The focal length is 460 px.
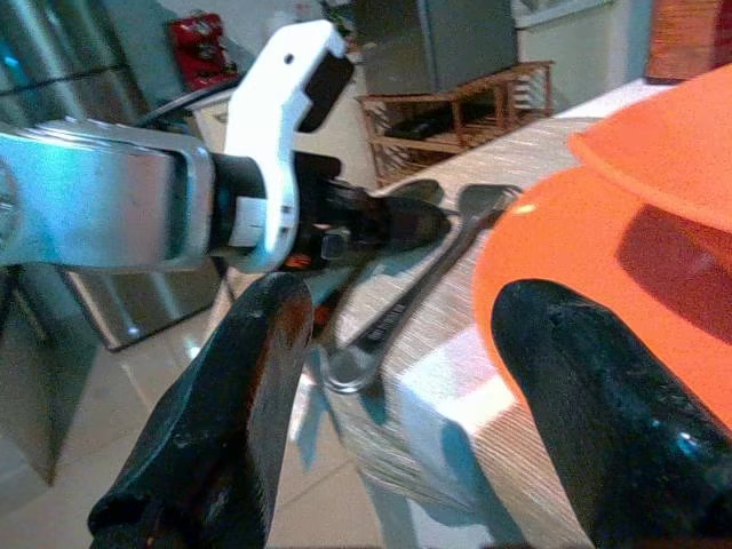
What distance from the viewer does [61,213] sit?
0.157 meters

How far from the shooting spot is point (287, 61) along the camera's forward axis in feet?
0.707

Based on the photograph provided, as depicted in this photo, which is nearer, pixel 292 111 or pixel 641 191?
pixel 641 191

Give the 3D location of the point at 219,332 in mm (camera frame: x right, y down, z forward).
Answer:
(-26, 11, 81)

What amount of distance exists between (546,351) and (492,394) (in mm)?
86

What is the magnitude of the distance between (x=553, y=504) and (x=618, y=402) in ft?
0.254

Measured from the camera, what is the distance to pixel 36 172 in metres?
0.152

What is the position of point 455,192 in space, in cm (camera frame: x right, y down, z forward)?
(6.2, -5.3, 32.4)

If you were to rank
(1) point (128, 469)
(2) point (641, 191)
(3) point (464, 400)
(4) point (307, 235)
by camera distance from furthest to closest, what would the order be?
(4) point (307, 235)
(3) point (464, 400)
(2) point (641, 191)
(1) point (128, 469)

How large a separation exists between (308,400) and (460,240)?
11.9 centimetres

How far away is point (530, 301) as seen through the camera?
0.088 m

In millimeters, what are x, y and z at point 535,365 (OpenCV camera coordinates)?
(31, 18, 84)

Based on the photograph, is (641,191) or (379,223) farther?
(379,223)

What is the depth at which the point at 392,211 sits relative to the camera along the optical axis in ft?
0.803

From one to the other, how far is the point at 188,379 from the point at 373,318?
149mm

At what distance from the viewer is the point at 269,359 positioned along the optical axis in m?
0.073

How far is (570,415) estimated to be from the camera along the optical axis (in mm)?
73

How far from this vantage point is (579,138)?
0.517 ft

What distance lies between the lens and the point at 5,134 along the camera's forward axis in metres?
0.148

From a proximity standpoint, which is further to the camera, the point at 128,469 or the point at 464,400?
the point at 464,400

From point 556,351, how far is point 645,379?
0.014 metres

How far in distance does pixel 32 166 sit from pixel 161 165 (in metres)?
0.040

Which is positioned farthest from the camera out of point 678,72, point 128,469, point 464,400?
point 678,72
